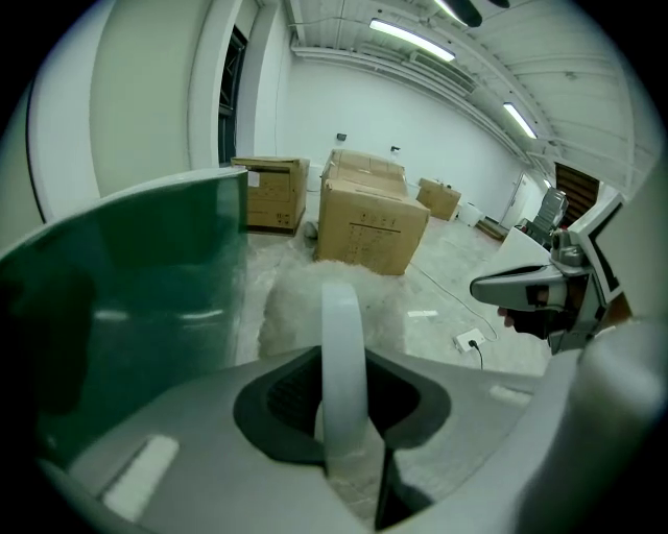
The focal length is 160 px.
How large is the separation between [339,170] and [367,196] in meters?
0.379

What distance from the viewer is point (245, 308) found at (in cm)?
61.1

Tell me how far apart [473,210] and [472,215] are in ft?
0.422

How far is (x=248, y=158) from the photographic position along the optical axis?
827 millimetres

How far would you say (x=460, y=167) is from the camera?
257.2 centimetres

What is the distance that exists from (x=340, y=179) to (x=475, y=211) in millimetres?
3988

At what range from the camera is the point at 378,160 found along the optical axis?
3.119 feet

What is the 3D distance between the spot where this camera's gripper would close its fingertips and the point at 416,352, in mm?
645

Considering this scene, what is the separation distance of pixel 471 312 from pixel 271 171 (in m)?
1.521

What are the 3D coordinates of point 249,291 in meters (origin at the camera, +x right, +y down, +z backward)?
(-0.398, 0.102, -0.684)

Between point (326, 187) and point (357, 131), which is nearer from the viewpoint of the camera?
point (326, 187)

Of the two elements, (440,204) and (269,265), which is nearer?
(269,265)

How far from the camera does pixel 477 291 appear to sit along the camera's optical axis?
0.147 m

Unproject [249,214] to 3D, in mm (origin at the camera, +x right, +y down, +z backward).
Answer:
(-603, -393, -1008)

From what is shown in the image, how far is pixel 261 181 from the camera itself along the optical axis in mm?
867

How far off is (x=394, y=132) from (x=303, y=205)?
8.257ft

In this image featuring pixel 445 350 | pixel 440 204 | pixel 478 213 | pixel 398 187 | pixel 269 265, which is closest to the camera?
pixel 445 350

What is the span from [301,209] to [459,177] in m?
3.779

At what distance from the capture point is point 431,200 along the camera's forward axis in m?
2.566

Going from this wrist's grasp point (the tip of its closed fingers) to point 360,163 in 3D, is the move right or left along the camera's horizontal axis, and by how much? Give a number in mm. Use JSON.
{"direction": "right", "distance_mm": 160}

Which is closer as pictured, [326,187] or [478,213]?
[326,187]

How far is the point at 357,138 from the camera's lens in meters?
2.324

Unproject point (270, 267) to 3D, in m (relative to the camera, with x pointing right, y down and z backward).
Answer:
(-0.356, -0.012, -0.840)

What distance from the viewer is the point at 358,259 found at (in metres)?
0.875

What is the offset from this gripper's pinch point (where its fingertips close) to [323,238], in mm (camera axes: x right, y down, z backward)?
(-69, -213, -679)

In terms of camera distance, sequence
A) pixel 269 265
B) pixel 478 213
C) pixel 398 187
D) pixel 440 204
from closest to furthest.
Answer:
1. pixel 269 265
2. pixel 398 187
3. pixel 440 204
4. pixel 478 213

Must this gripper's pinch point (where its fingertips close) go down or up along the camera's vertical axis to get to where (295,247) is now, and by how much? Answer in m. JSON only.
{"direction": "up", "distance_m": 0.201}
